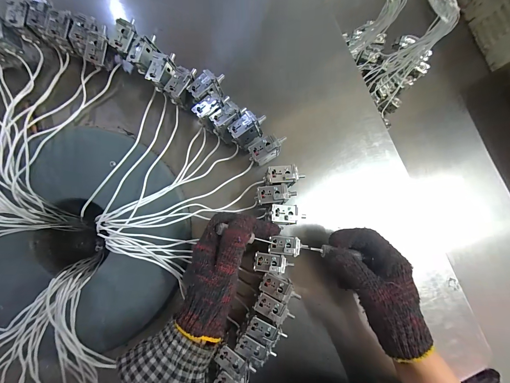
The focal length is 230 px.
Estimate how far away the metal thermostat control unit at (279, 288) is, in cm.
28.0
